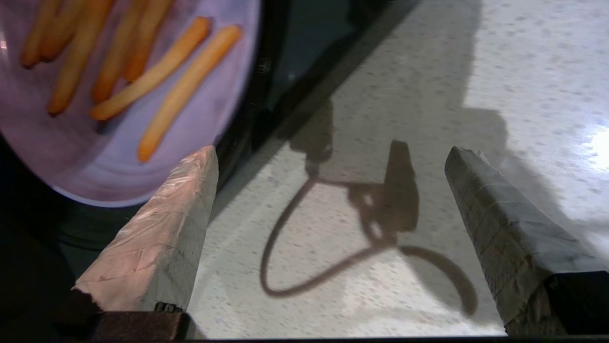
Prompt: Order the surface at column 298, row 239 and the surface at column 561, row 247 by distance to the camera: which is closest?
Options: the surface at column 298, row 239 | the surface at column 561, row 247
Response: the surface at column 561, row 247

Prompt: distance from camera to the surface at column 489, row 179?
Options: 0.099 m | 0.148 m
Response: 0.099 m

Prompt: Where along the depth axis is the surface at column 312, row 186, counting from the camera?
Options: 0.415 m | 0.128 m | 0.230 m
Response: 0.230 m

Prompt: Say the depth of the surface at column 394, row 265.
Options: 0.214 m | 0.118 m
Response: 0.214 m

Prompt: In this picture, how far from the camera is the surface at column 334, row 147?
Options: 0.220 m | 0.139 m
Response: 0.220 m

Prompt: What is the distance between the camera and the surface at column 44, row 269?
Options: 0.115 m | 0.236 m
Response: 0.236 m

